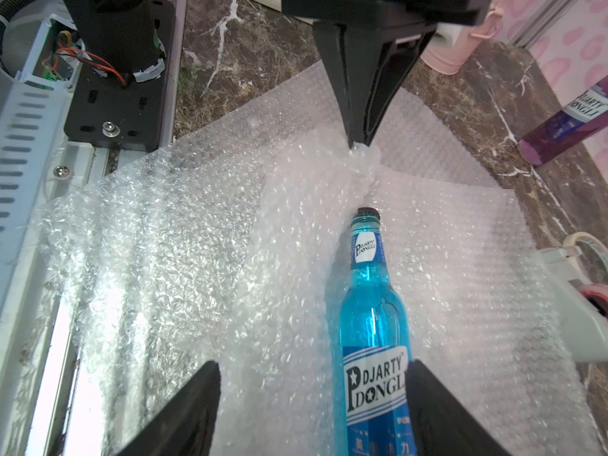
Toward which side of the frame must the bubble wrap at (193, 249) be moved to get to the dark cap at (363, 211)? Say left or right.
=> right
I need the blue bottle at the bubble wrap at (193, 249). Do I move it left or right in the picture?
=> left
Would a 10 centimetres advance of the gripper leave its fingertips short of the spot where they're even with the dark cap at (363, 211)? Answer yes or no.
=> yes
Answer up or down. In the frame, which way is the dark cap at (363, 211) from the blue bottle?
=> up
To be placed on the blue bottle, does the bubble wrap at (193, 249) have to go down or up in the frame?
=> down
